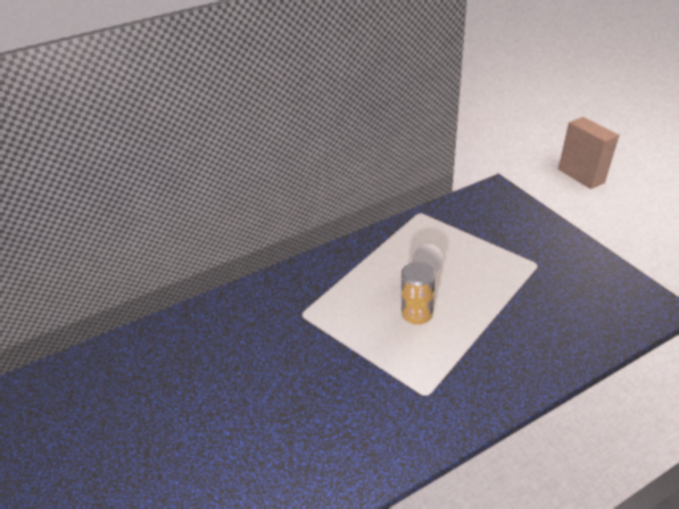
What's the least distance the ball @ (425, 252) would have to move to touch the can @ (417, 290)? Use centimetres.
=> 7 cm.
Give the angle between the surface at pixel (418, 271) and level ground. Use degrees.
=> 0 degrees.
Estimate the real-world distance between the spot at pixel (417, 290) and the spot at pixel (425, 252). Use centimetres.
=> 16 cm.
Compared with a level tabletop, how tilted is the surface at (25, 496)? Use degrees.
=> 0 degrees.
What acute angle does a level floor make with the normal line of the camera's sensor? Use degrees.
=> 42 degrees.
